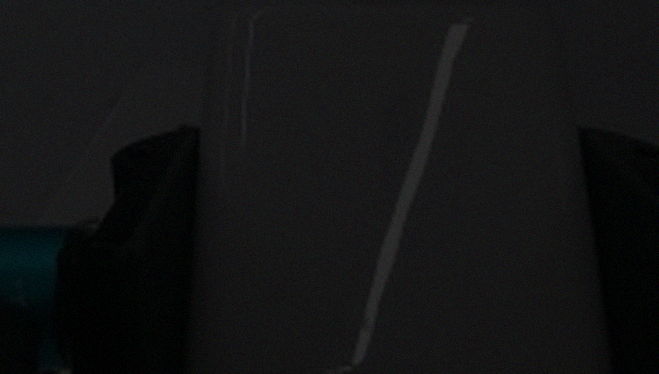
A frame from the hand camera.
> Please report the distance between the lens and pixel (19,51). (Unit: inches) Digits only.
12.6
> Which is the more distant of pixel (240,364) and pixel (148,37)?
pixel (148,37)
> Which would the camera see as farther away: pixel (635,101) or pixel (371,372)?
pixel (635,101)
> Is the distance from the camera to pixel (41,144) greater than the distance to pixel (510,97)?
Yes.
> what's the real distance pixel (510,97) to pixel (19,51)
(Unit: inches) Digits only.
11.0
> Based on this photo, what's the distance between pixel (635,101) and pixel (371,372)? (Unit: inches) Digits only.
7.7
